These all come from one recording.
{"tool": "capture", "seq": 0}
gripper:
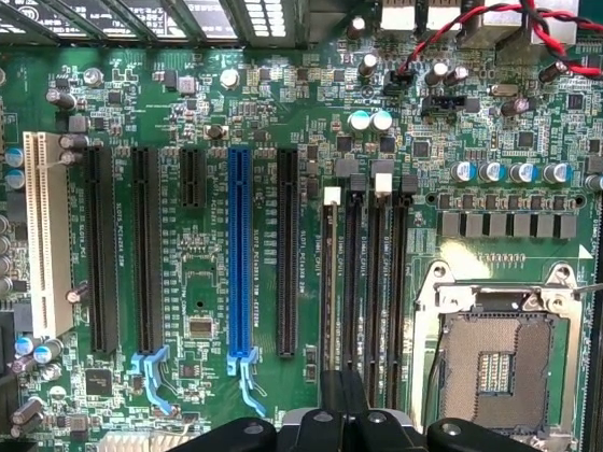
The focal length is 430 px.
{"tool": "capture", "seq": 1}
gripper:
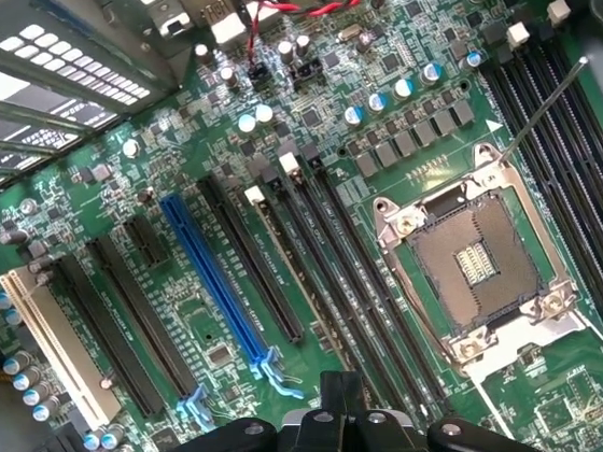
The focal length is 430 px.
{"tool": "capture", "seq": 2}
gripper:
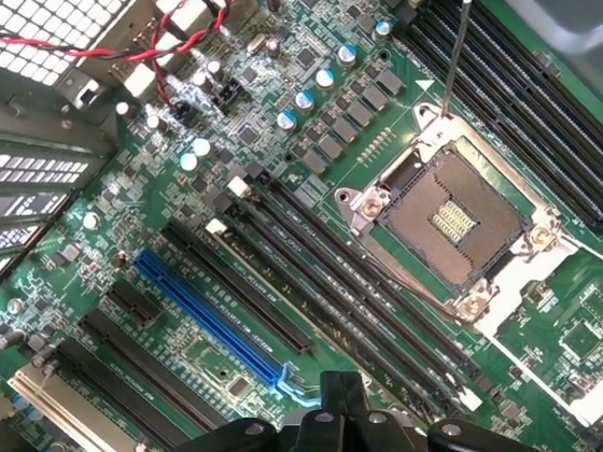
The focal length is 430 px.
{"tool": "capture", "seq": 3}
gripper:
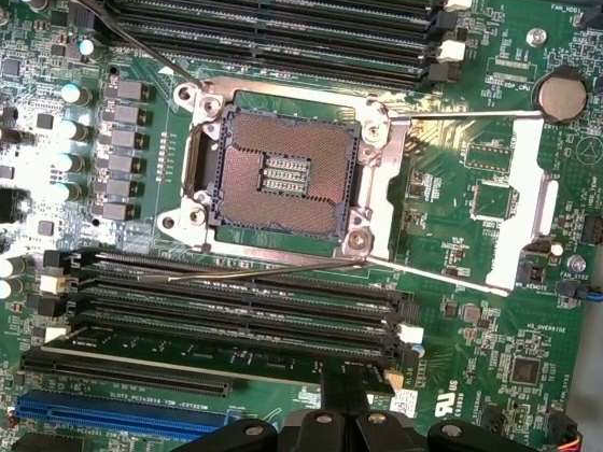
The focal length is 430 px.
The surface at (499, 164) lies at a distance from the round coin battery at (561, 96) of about 1.5 in.
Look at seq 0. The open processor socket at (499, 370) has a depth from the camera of 7.6 in.
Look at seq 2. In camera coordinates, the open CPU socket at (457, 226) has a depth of 8.2 in.
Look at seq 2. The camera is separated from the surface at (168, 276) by 8.0 in.
